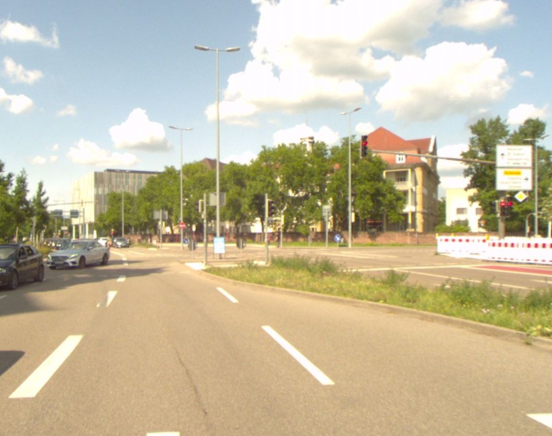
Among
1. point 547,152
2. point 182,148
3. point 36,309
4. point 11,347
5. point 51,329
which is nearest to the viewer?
point 11,347

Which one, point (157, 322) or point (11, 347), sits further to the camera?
point (157, 322)

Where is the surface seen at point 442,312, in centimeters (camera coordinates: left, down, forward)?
(-291, 175, 928)

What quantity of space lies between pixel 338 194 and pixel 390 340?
76.3 metres

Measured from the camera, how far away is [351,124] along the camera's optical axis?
4465cm

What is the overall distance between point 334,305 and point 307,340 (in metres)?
3.23

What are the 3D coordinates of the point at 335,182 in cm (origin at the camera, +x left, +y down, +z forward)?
(-889, -580, 8195)

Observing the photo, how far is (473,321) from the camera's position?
8.19 metres

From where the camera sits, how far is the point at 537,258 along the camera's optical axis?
24124 mm

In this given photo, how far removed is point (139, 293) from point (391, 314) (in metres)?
7.17

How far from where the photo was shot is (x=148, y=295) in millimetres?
12607

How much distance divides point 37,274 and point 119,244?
47040 mm

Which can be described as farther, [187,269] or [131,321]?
[187,269]

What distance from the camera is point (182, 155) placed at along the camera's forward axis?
47333 mm

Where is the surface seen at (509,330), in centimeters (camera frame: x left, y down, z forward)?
(-316, 160, 728)

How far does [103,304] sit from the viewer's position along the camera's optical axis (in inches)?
438

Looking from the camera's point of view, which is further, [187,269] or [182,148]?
[182,148]

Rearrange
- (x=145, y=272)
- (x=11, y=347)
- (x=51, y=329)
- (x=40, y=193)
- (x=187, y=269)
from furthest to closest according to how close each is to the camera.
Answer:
(x=40, y=193) > (x=187, y=269) > (x=145, y=272) > (x=51, y=329) > (x=11, y=347)

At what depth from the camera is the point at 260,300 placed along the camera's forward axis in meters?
11.6

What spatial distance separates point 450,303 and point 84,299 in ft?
28.4

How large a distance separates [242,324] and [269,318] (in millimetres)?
834

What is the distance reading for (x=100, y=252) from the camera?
955 inches

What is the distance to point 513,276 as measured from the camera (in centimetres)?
1826
